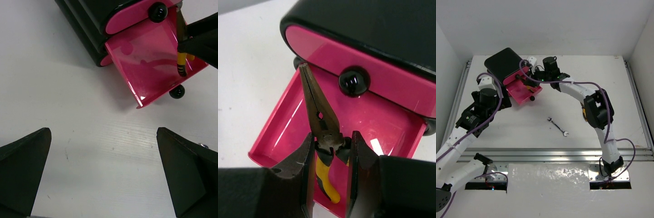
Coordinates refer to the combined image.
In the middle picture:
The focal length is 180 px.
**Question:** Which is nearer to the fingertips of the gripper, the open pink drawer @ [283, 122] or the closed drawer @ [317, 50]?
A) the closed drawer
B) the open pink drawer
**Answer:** A

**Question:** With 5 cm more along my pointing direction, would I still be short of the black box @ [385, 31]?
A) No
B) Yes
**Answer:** B

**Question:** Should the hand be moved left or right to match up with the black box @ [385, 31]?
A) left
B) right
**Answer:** B

